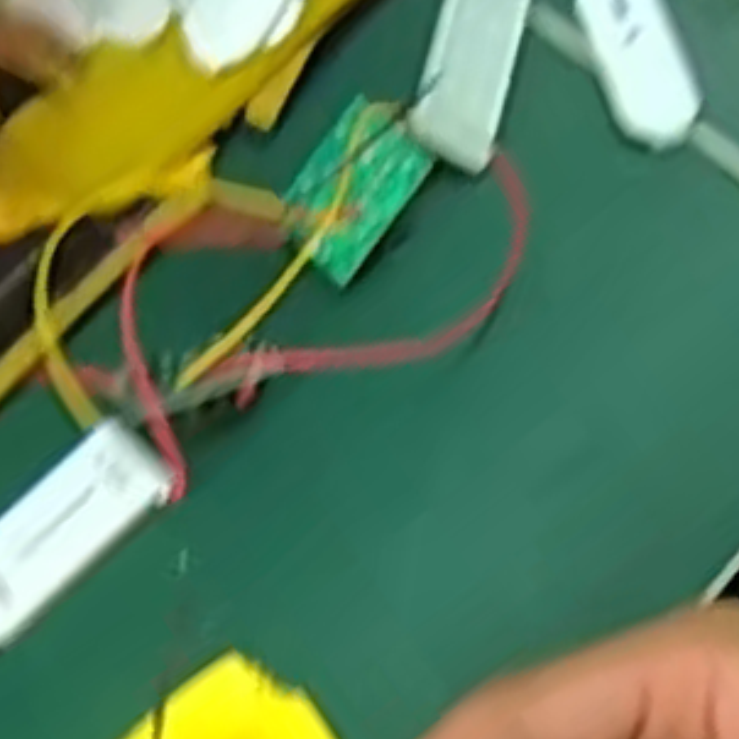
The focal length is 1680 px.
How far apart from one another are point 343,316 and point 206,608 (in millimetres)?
75

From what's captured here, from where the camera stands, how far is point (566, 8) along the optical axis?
0.419m

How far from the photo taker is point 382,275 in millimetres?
397

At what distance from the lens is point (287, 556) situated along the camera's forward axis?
372 mm

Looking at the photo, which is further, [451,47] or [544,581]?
[451,47]

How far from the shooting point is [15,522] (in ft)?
1.215

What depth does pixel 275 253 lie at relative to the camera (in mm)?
379

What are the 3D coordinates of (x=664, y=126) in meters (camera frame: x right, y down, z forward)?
(0.072, -0.059, 0.407)

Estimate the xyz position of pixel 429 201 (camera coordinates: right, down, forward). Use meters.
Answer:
(0.014, -0.040, 0.405)

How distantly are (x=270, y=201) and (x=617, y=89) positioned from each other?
9.2cm

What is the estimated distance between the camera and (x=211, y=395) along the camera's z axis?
0.370 m

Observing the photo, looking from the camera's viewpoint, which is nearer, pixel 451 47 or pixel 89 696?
pixel 89 696

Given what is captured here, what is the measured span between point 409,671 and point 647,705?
0.288 ft

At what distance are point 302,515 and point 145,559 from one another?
0.036m

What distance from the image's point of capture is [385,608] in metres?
0.369

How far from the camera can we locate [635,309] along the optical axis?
1.292 ft

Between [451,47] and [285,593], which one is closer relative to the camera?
[285,593]

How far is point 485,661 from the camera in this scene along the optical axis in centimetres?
36.4

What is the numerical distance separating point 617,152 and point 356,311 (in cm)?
7.6

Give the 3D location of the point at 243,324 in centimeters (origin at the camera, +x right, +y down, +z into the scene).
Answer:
(-2.8, -1.0, 37.0)

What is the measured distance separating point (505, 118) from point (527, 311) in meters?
0.050
